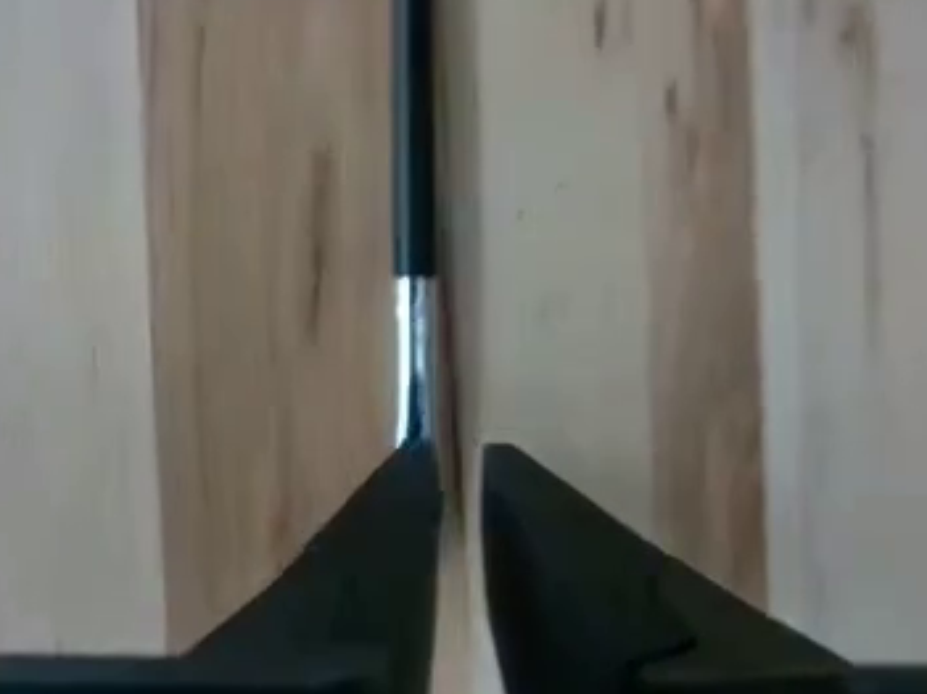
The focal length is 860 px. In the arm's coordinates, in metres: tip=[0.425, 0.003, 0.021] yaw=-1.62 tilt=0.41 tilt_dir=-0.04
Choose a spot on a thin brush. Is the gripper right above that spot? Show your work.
Thin brush: pixel (410, 109)
Where the gripper would land: (465, 479)
Offset right in the image ≈ -0.008 m
Offset up in the image ≈ 0.053 m
Image right, in the arm's axes = (cos(yaw), sin(yaw)) = (cos(-1.62), sin(-1.62)) = (-0.049, -0.999)
Image up, in the arm's axes = (-sin(yaw), cos(yaw)) = (0.999, -0.049)
Move = offset right × image right + offset up × image up = -0.008 × (-0.049, -0.999) + 0.053 × (0.999, -0.049) = (0.053, 0.005) m
Goal = tip + move = (0.425, 0.003) + (0.053, 0.005) = (0.478, 0.008) m
Length of the move = √(0.053² + 0.005²) = 0.053 m
Lined up (within 0.02 m)? 0.053 ≥ 0.02, so no
